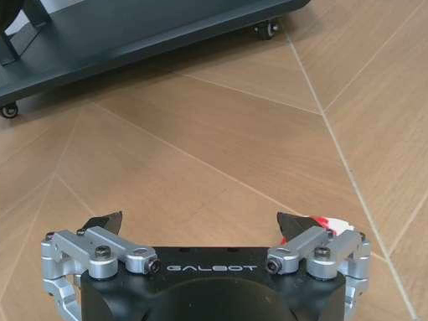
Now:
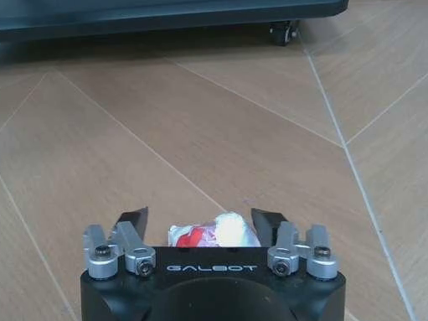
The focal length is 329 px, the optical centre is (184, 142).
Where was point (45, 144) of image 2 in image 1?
[97, 160]
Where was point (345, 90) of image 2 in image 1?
[322, 67]
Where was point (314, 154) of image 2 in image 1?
[299, 125]
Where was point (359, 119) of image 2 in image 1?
[334, 89]
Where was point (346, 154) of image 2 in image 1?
[324, 119]
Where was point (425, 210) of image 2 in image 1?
[385, 149]
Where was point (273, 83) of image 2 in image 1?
[263, 74]
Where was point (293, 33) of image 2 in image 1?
[274, 27]
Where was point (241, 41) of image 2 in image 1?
[234, 43]
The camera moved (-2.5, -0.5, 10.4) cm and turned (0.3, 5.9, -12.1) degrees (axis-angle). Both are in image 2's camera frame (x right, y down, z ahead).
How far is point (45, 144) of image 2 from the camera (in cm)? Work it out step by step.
Same point in image 1: (97, 160)
Lens distortion: small
Without the rotation = (97, 160) rotated by (-0.3, -5.9, 12.1) degrees = (58, 139)
Shift in x = 58 - 45 = 13 px
Pixels from centre = 58 - 184 = -126 px
Depth = (focal length · move right - pixels from centre · move ahead) / shift = (329 · (-2.5) - (-126) · 10.4) / 13 = (-822.5 - (-1310.4)) / 13 = 487.9 / 13 = 37.5 cm
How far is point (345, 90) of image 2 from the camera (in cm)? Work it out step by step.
Same point in image 1: (322, 67)
Lens distortion: small
Without the rotation = (322, 67) rotated by (-0.3, -5.9, 12.1) degrees = (296, 98)
Shift in x = 296 - 345 = -49 px
Pixels from centre = 296 - 184 = 112 px
Depth = (focal length · move right - pixels from centre · move ahead) / shift = (329 · (-2.5) - 112 · 10.4) / (-49) = (-822.5 - 1164.8) / (-49) = -1987.3 / (-49) = 40.6 cm
